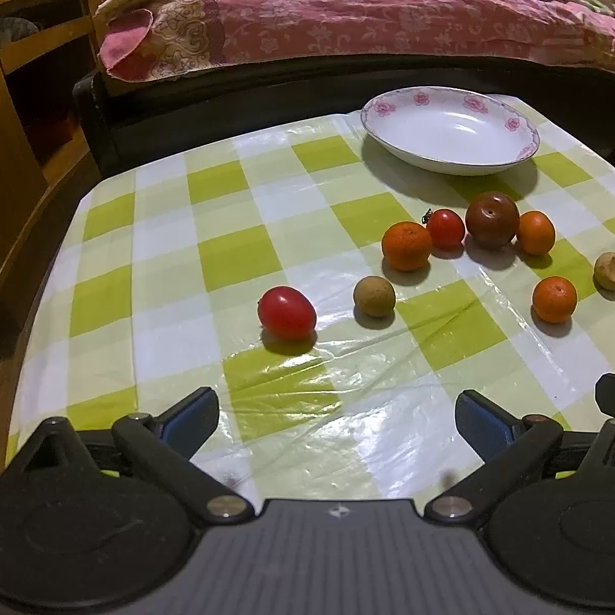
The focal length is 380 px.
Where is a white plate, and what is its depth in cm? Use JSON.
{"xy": [439, 129], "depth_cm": 38.4}
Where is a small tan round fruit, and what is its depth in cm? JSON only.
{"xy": [374, 296], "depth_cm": 22.8}
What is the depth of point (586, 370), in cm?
20.2
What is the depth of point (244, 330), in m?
0.234
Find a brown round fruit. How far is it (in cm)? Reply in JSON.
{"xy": [490, 219], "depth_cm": 24.8}
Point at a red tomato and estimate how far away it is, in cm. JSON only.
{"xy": [285, 312], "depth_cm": 21.5}
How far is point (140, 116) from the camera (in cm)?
36.0
